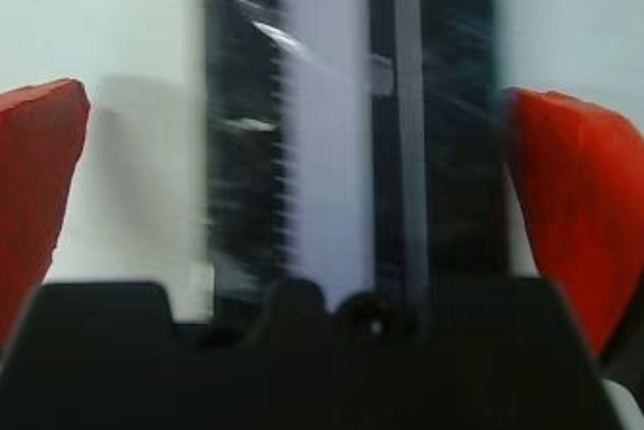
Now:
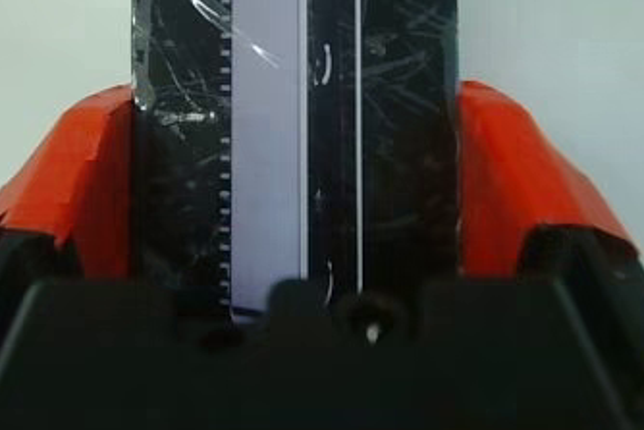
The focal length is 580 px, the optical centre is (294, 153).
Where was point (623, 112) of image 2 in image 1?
out of view
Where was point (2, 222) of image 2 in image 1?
on the gripper
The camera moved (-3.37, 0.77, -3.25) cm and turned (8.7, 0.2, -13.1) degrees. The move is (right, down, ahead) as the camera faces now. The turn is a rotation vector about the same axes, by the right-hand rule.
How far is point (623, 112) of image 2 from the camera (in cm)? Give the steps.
In image 1: out of view, so can't triangulate
Estimated depth: about 16.4 cm
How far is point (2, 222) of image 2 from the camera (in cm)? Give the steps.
In image 1: it moves with the camera, so can't triangulate
Estimated depth: about 8.0 cm
